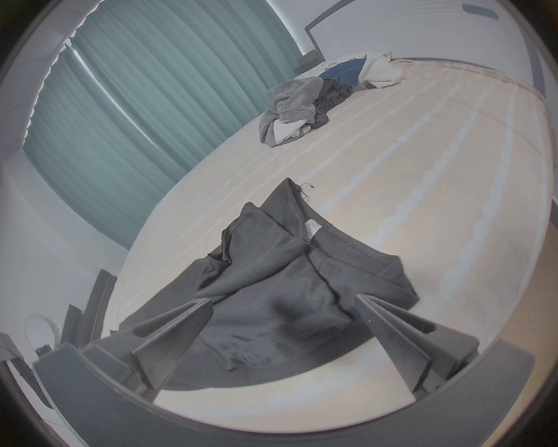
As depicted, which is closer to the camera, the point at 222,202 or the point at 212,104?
the point at 222,202

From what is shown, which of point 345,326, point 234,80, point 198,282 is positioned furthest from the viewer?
point 234,80

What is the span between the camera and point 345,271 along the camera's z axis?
124 millimetres

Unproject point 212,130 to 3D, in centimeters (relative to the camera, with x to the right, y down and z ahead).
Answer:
(-64.5, -89.2, 129.0)

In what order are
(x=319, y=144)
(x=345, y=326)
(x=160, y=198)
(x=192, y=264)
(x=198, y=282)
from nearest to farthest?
1. (x=345, y=326)
2. (x=198, y=282)
3. (x=192, y=264)
4. (x=319, y=144)
5. (x=160, y=198)

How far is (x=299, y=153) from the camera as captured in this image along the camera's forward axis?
1.034ft

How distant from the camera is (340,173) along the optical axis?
0.217m

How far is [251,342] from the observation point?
0.408ft

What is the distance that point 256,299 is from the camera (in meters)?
0.150

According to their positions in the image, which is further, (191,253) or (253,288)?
(191,253)

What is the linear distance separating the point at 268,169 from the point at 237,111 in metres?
1.355

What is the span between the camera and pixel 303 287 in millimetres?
134

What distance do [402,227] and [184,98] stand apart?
5.731 feet

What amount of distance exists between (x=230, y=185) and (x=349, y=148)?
1.027 ft

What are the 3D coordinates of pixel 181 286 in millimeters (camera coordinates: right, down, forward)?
(-173, 113, 239)

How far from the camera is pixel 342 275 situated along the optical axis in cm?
12.3

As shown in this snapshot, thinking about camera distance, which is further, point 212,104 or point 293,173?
point 212,104

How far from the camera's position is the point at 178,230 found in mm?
455

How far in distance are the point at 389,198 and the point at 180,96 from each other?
1.734 metres

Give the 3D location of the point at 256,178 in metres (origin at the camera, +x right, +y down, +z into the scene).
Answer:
(-0.052, -0.104, 0.350)

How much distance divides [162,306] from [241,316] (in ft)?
0.719

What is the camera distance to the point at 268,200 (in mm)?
234

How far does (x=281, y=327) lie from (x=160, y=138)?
181.6 cm
